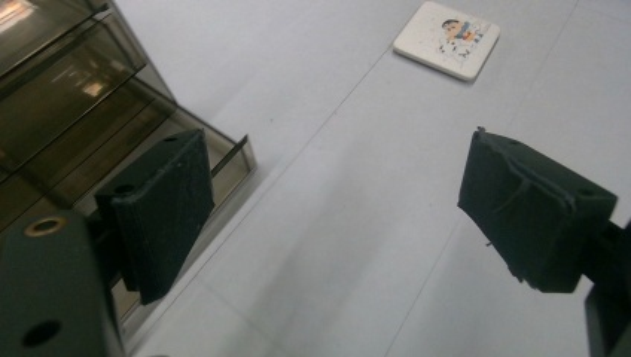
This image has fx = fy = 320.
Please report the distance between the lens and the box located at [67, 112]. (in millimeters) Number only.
152
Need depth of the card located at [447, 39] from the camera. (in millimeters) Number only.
221
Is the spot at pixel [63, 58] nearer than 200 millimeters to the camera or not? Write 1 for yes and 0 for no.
1
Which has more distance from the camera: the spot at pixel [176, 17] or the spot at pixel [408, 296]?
spot at pixel [176, 17]
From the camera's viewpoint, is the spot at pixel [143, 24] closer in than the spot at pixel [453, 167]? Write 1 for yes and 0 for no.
0
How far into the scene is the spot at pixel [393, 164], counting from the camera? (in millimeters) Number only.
181
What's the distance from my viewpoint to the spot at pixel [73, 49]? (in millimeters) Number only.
137
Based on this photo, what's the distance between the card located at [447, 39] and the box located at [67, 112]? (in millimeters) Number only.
229
